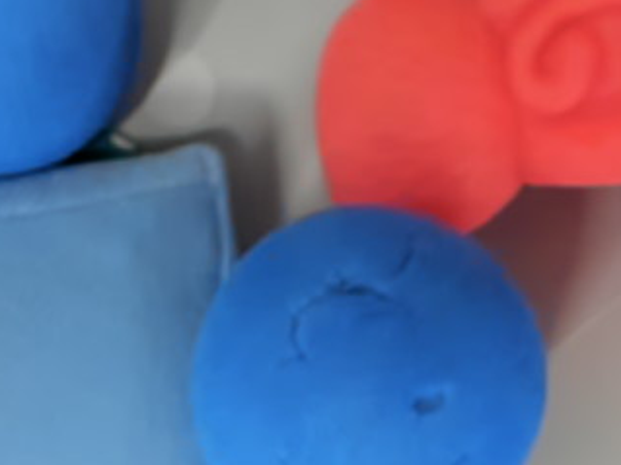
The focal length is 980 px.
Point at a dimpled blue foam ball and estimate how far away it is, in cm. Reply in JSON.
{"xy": [368, 370], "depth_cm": 14.3}
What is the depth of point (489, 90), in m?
0.178
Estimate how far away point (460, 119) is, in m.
0.179
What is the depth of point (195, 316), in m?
0.189
